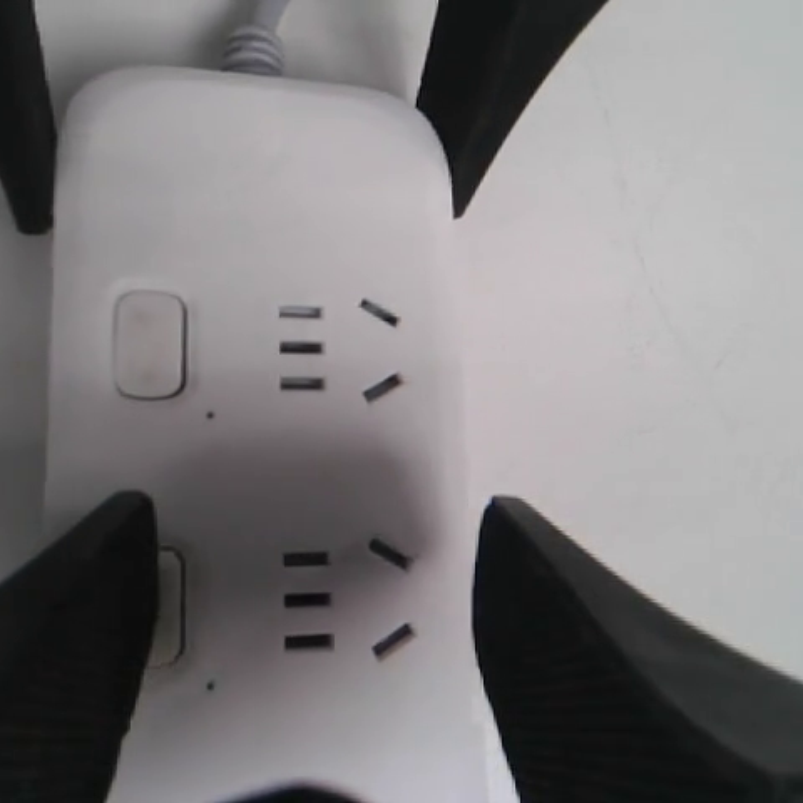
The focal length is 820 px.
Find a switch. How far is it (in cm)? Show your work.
Position in the image: (149, 318)
Edges: (150, 291), (150, 398)
Size in the image = 398 − 291 = 107 px
Physical size ≈ 1.8 cm
Distance = focal length × physical size ÷ size in the image = 820 × 1.8 ÷ 107 = 13.8 cm
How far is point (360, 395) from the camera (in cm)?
13.9
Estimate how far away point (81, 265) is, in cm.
13.3
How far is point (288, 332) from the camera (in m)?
0.139
